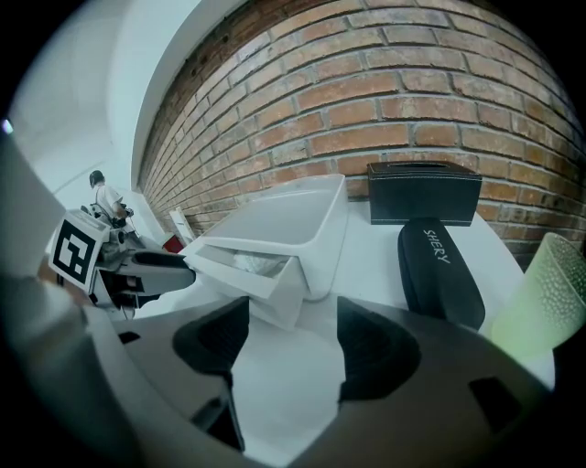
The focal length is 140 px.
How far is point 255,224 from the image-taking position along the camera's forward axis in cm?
18.0

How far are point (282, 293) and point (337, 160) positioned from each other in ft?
1.065

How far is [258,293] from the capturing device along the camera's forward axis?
9.3 cm

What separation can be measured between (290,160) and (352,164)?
0.537ft

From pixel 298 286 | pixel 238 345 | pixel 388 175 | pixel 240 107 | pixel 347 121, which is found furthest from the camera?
pixel 240 107

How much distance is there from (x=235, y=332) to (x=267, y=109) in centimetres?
45.0

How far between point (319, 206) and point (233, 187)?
17.91 inches

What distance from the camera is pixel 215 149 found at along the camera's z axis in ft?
1.451

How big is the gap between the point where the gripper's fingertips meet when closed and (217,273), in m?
0.064

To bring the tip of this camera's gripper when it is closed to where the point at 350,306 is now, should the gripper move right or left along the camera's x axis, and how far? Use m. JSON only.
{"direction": "right", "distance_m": 0.041}

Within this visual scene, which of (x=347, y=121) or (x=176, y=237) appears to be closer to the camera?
(x=347, y=121)

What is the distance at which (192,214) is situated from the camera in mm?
829

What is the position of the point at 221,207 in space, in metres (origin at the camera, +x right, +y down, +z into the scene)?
(-0.348, -0.116, 0.627)

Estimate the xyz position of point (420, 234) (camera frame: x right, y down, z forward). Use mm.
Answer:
(136, 3, 116)

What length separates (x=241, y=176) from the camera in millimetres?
465

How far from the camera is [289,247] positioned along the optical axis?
0.375 feet

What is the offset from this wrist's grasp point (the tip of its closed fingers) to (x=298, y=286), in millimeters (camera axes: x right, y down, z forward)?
(13, 0, 21)

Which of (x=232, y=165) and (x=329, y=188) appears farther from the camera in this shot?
(x=232, y=165)

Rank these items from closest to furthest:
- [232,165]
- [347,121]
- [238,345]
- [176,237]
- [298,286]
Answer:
[238,345]
[298,286]
[347,121]
[232,165]
[176,237]

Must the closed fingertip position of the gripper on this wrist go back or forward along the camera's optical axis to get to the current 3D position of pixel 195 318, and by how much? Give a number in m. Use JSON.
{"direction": "back", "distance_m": 0.055}

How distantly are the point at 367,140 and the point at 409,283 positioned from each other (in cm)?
29.8

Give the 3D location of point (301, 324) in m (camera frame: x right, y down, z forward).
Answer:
(0.010, 0.098, 0.129)

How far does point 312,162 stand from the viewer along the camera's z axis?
0.336 metres

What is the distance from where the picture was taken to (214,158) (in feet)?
1.541

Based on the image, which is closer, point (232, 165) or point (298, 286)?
point (298, 286)

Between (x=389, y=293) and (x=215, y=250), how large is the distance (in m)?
0.208

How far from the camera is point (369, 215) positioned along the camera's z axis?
0.888 feet
